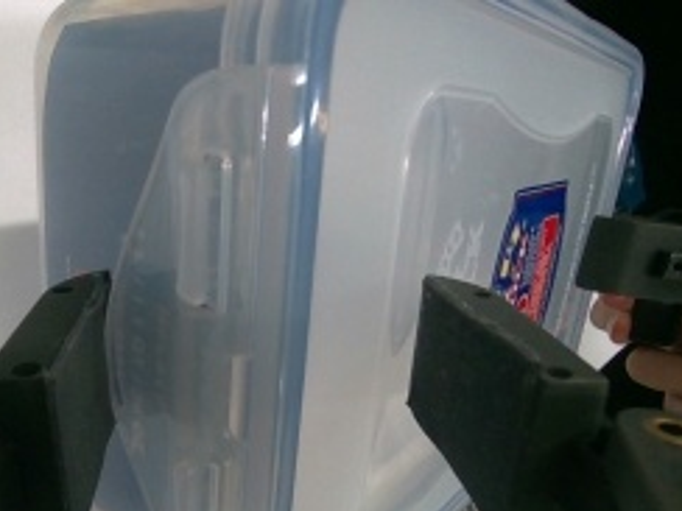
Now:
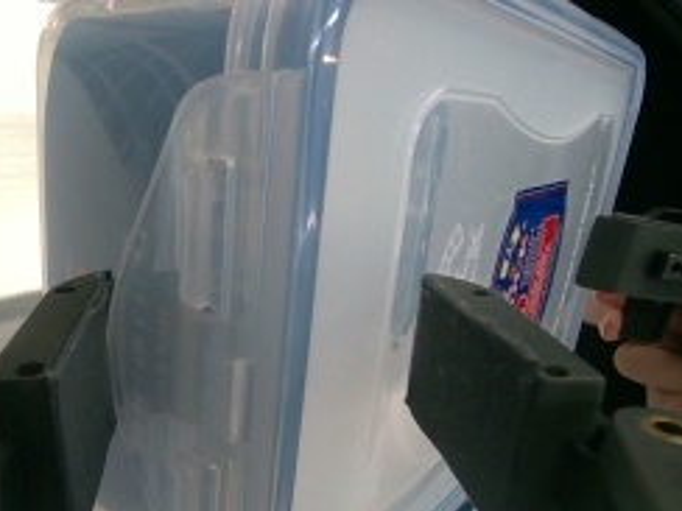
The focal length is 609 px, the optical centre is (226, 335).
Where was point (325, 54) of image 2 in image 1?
moved
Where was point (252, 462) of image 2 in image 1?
moved
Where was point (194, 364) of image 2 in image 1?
moved
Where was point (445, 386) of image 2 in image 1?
on the gripper
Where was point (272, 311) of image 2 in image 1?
moved
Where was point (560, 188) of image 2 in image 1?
moved
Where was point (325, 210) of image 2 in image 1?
moved
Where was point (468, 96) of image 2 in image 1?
moved
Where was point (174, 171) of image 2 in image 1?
moved
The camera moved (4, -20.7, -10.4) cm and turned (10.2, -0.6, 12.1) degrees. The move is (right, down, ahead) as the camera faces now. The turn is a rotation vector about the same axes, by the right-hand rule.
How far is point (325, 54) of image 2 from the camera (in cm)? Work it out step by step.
Same point in image 1: it moved, so can't triangulate
Estimated depth ≈ 8.7 cm
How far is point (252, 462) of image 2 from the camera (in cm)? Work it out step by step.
Same point in image 1: it moved, so can't triangulate
Estimated depth ≈ 10.2 cm
